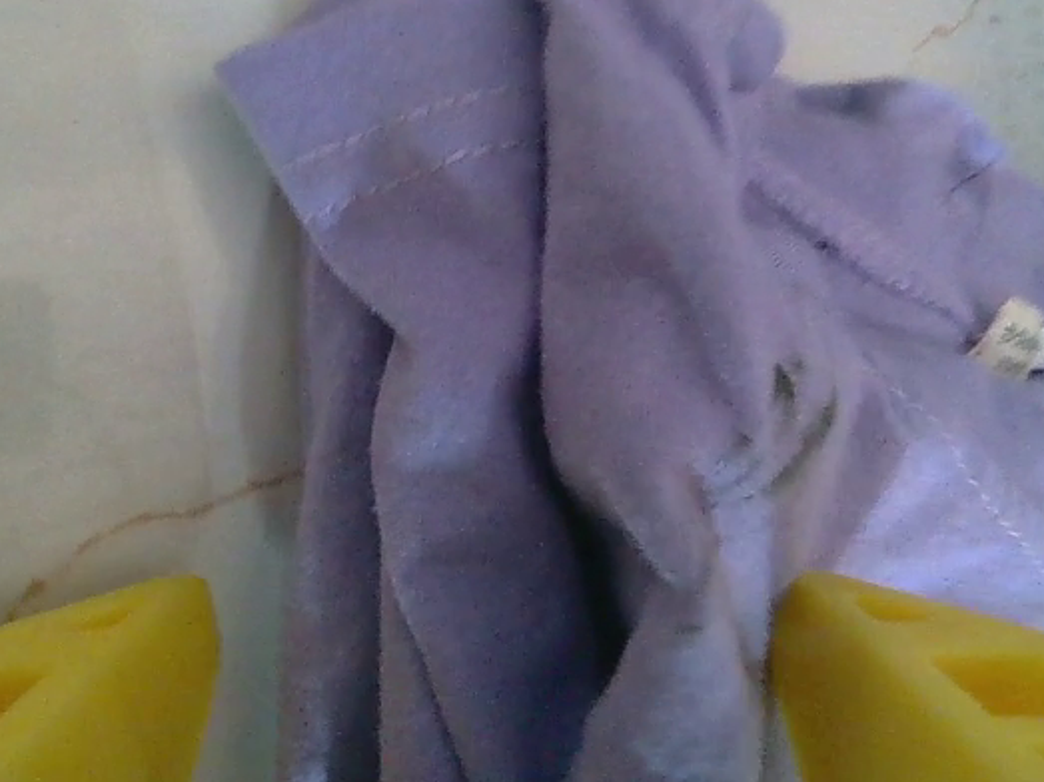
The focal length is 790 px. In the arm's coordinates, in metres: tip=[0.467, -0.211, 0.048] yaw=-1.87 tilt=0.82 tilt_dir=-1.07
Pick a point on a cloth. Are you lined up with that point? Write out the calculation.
Cloth: at (653, 294)
Spot straight below the gripper: (389, 577)
Error right in the image ≈ 0.011 m
Error up in the image ≈ 0.037 m
Image right, in the arm's axes = (cos(yaw), sin(yaw)) = (cos(-1.87), sin(-1.87)) = (-0.295, -0.956)
Image up, in the arm's axes = (-sin(yaw), cos(yaw)) = (0.956, -0.295)
Move = error right × image right + error up × image up = 0.011 × (-0.295, -0.956) + 0.037 × (0.956, -0.295) = (0.032, -0.021) m
New position = tip + move = (0.467, -0.211) + (0.032, -0.021) = (0.499, -0.232) m
Length of the move = √(0.032² + (-0.021)²) = 0.038 m
Lined up (within 0.02 m)? 0.038 ≥ 0.02, so no
